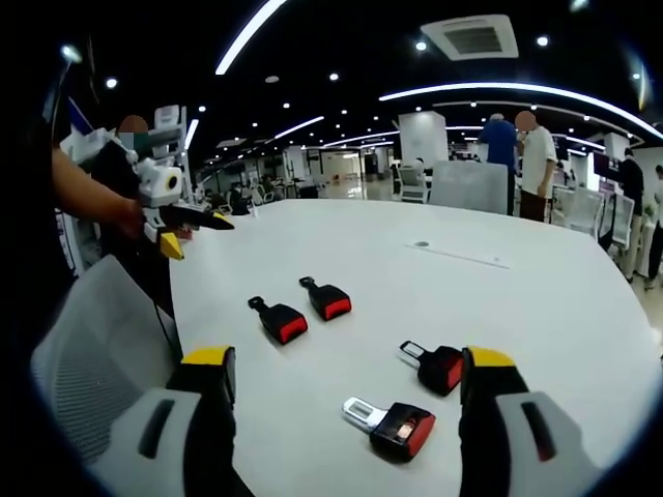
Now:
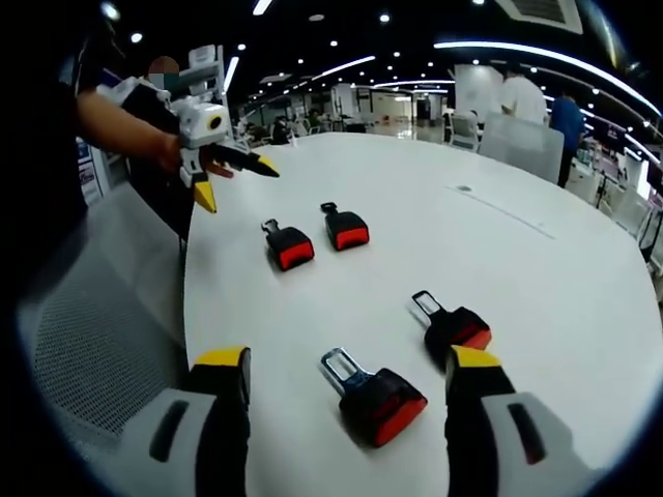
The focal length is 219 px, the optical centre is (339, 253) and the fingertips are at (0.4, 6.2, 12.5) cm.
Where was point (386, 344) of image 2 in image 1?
[389, 387]
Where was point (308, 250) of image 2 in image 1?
[302, 323]
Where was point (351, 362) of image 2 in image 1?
[366, 406]
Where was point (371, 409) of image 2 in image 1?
[395, 434]
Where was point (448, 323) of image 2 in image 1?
[433, 361]
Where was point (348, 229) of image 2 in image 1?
[333, 301]
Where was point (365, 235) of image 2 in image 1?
[348, 304]
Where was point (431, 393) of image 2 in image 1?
[437, 412]
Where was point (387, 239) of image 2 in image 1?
[365, 304]
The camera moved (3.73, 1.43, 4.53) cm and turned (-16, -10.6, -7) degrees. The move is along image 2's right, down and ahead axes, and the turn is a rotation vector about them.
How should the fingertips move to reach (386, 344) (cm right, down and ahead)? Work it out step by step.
Match in image 1: (389, 387)
Lens distortion: noticeable, but triangulation still works here
Without the rotation = (389, 387) rotated by (16, 10.6, 7) degrees = (413, 325)
Shift in x = 413 - 386 = 27 px
Pixels from centre = 413 - 339 = 74 px
Depth = (focal length * move right - pixels from centre * move ahead) / shift = (219 * 3.73 - 74 * 4.53) / 27 = (816.87 - 335.22) / 27 = 481.65 / 27 = 17.8 cm
Right of the camera ≈ 4.2 cm
Down from the camera ≈ 8.1 cm
Offset = (right, down, depth) - fingertips = (4.2, 8.1, 17.8) - (0.4, 6.2, 12.5) = (3.8, 1.9, 5.3) cm
Between the fingers? no
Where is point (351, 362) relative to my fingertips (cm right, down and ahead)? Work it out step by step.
Match in image 1: (366, 406)
Lens distortion: noticeable, but triangulation still works here
Without the rotation = (366, 406) rotated by (16, 10.6, 7) degrees = (388, 335)
Shift in x = 388 - 351 = 37 px
Pixels from centre = 388 - 339 = 49 px
Depth = (focal length * move right - pixels from centre * move ahead) / shift = (219 * 3.73 - 49 * 4.53) / 37 = (816.87 - 221.97) / 37 = 594.9 / 37 = 16.1 cm
Right of the camera ≈ 1.0 cm
Down from the camera ≈ 8.9 cm
Offset = (right, down, depth) - fingertips = (1.0, 8.9, 16.1) - (0.4, 6.2, 12.5) = (0.6, 2.7, 3.6) cm
Between the fingers? no
